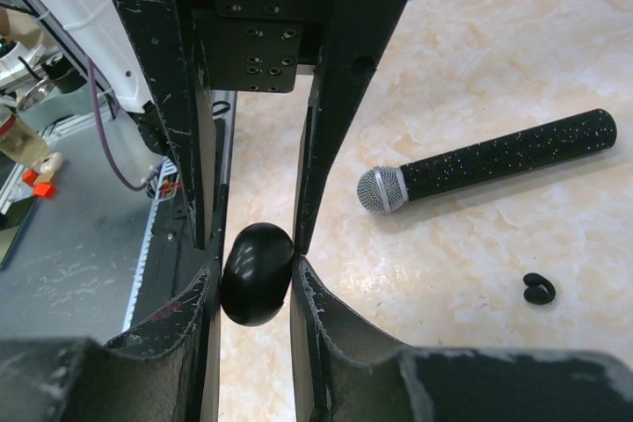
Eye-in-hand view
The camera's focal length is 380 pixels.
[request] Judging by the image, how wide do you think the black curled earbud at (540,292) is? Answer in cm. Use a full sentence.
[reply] A grasp on the black curled earbud at (540,292) requires a jaw opening of about 2.3 centimeters.
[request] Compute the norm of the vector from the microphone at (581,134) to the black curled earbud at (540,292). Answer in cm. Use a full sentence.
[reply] The segment joining the microphone at (581,134) and the black curled earbud at (540,292) has a length of 15.5 centimeters.
